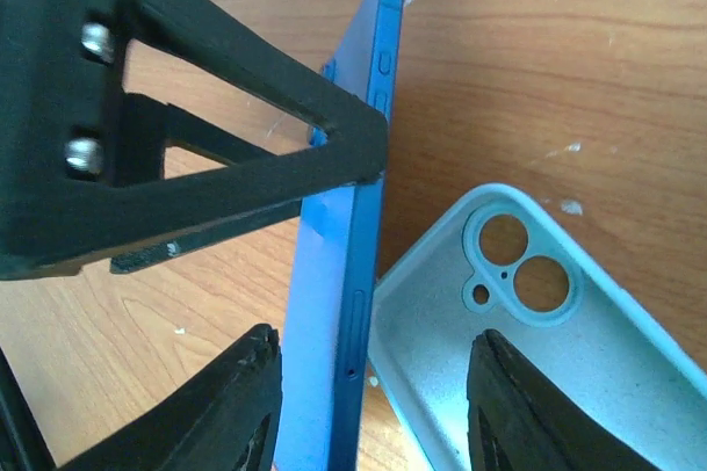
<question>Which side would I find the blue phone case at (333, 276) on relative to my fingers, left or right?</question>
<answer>left</answer>
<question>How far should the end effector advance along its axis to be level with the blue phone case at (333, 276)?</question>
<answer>around 0.023 m</answer>
